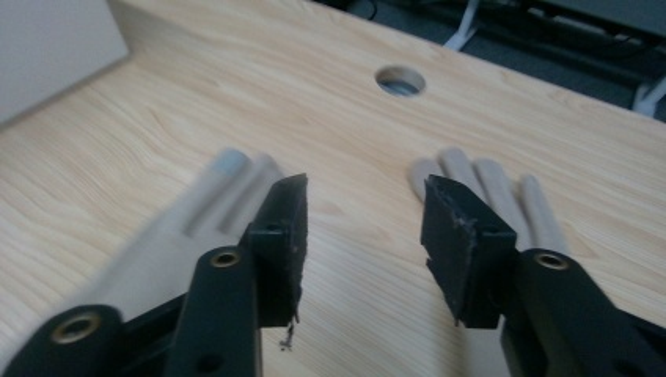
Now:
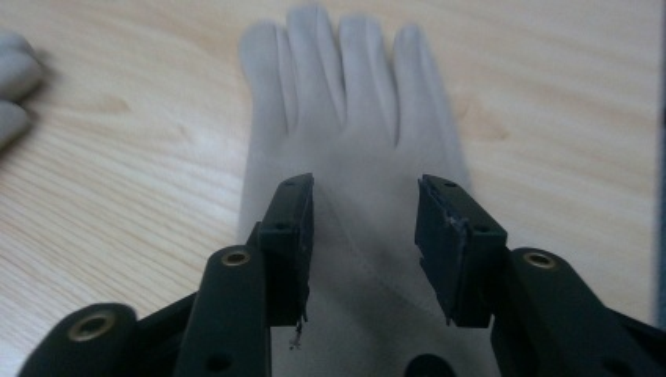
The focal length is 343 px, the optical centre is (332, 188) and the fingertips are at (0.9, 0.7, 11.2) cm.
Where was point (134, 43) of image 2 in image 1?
[332, 161]
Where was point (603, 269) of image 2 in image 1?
out of view
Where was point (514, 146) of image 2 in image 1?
[602, 264]
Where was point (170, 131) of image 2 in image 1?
[373, 231]
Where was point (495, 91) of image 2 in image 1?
[583, 223]
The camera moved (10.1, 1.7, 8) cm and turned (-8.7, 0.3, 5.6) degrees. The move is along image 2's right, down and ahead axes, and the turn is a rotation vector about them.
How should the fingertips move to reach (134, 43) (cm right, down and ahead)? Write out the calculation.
Match in image 1: (332, 161)
Lens distortion: small
With the camera's turn undone = (332, 161) rotated by (8.7, -0.3, -5.6) degrees = (325, 108)
Disparity in x = 325 - 134 = 191 px
Pixels from centre = 325 - 332 = -7 px
Depth = (focal length * move right - pixels from centre * move ahead) / disparity = (343 * 10.1 - (-7) * 8) / 191 = (3464.3 - (-56)) / 191 = 3520.3 / 191 = 18.4 cm
Right of the camera ≈ -10.8 cm
Down from the camera ≈ -7.9 cm
Offset = (right, down, depth) - fingertips = (-10.8, -7.9, 18.4) - (0.9, 0.7, 11.2) = (-11.7, -8.6, 7.2) cm
Between the fingers? no
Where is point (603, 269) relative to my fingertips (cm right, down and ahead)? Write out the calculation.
Match in image 1: out of view, so can't triangulate
Depth ≈ 12.3 cm
Right of the camera ≈ 9.9 cm
Down from the camera ≈ 3.0 cm
Offset = (right, down, depth) - fingertips = (9.9, 3.0, 12.3) - (0.9, 0.7, 11.2) = (9.0, 2.3, 1.1) cm
Between the fingers? no
